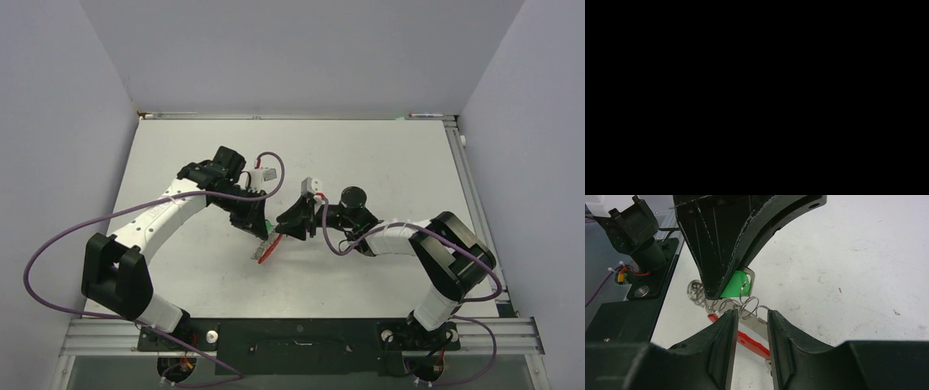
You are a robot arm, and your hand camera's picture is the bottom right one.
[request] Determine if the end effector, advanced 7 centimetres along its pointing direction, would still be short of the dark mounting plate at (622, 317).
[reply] yes
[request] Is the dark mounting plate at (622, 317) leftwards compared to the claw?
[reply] yes
